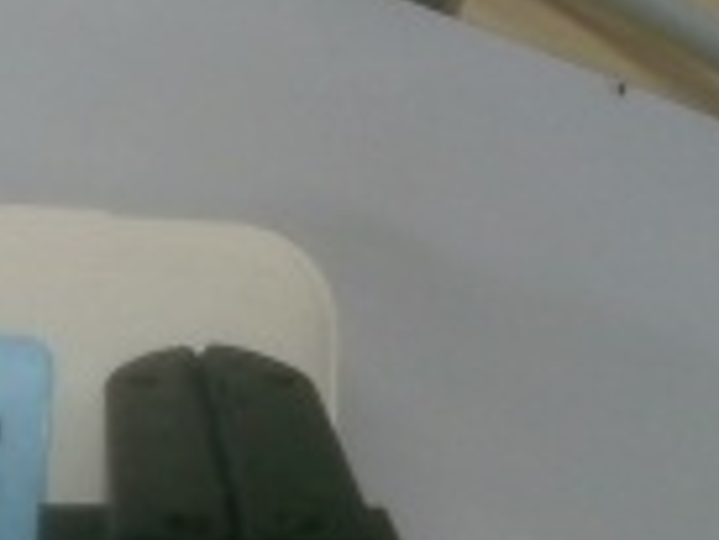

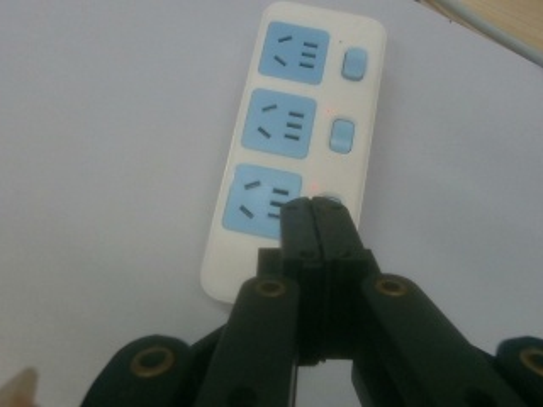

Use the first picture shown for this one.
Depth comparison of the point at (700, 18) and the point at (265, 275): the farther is the point at (700, 18).
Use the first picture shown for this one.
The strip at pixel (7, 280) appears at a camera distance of 12.4 centimetres.
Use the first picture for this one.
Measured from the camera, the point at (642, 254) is 17.4 centimetres away.
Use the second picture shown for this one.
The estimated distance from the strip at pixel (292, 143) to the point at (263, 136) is 1.5 centimetres.
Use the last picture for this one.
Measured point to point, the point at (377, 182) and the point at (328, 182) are 4.6 centimetres apart.
